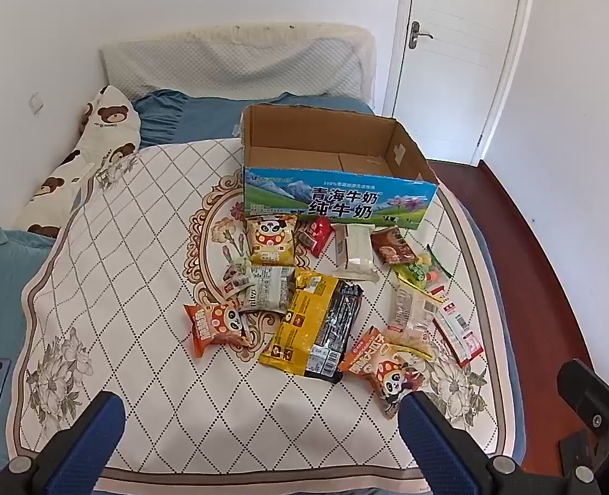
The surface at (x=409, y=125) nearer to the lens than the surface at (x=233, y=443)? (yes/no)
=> no
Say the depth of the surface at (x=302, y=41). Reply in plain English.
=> Around 5.1 ft.
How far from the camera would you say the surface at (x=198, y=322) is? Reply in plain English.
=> The depth is 1.5 ft.
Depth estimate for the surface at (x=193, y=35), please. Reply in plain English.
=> I'd estimate 4.8 ft.
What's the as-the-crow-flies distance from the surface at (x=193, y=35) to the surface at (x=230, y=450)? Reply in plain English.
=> About 6.1 ft.
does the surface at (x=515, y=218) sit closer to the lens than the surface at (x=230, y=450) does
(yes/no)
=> no
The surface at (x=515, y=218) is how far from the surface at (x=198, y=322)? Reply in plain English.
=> My estimate is 7.4 ft.
